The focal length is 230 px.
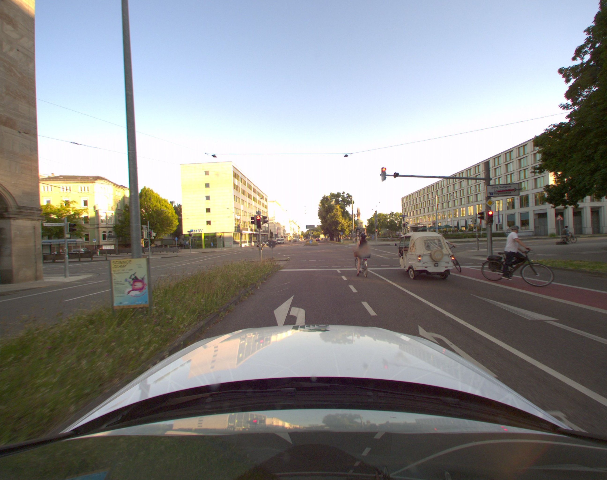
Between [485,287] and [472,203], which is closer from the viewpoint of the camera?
[485,287]

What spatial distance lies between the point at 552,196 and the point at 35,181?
31.6 metres

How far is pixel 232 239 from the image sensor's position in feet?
200

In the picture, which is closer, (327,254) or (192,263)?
(192,263)

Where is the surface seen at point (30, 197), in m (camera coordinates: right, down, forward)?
(-14.43, -2.11, 11.84)

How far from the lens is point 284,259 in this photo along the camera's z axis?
677 inches

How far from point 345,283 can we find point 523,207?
72.5 metres

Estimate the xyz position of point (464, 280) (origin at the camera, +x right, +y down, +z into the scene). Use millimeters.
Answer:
(5460, 1442, 7901)

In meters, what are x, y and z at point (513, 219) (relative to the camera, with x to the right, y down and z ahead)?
(54.35, -4.90, 60.11)

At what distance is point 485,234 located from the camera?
2151 inches

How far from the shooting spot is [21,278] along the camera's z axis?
11.4 m

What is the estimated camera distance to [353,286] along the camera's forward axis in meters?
7.36

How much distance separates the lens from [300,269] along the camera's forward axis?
37.8 feet

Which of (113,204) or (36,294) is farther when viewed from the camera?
(113,204)

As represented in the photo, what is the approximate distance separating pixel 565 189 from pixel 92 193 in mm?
74953

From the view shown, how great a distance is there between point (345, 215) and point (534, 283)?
60.7 meters

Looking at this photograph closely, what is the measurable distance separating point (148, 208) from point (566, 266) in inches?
2571

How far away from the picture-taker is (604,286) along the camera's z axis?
6.61m

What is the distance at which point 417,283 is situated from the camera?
298 inches

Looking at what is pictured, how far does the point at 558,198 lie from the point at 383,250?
522 inches

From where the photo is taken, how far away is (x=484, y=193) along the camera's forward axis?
1481cm

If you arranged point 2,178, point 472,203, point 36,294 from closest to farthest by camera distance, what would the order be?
point 36,294
point 2,178
point 472,203

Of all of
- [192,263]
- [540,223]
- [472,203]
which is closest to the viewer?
[192,263]
